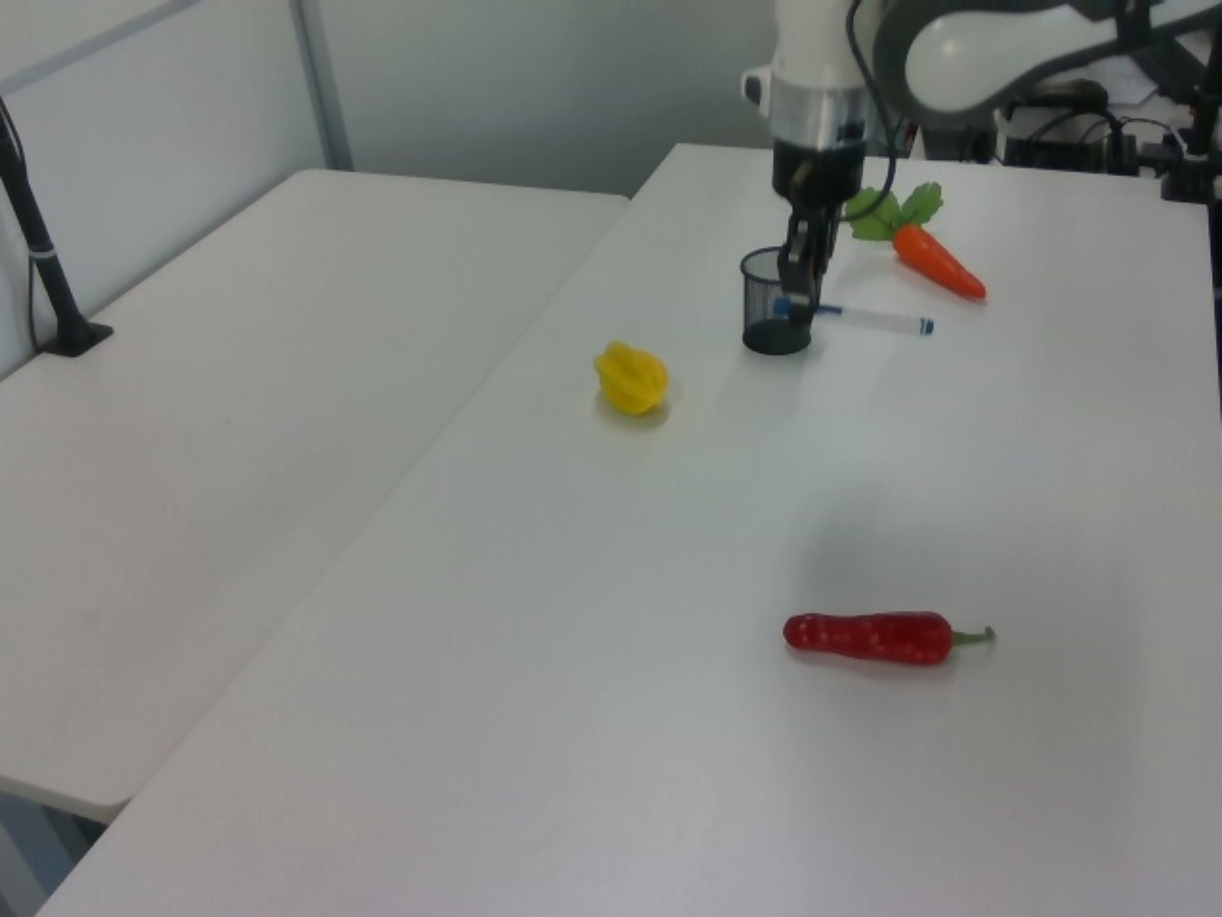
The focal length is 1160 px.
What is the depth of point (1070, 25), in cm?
75.3
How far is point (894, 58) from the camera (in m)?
0.784
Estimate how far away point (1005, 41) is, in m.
0.758
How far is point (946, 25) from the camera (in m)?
0.758
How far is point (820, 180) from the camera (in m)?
0.938
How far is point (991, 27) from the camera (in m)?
0.755
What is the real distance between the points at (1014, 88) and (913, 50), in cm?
7.5
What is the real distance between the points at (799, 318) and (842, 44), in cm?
25.5
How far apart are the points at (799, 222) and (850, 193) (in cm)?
4.7
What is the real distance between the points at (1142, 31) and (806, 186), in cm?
27.2
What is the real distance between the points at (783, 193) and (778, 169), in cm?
2.1
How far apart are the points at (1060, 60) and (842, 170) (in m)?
0.204
